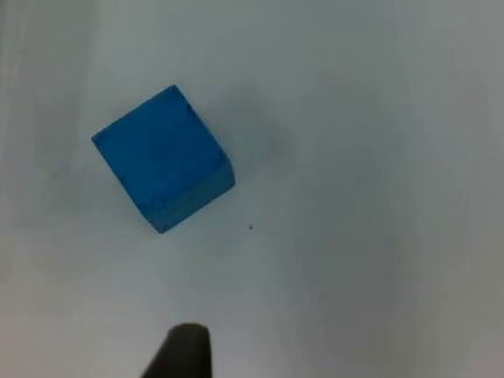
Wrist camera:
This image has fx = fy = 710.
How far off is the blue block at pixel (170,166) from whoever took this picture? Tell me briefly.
The camera sees the blue block at pixel (170,166) at a depth of 33.8 cm.
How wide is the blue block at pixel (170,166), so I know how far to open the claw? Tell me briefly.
The physical width of the blue block at pixel (170,166) comes out to 4.7 cm.
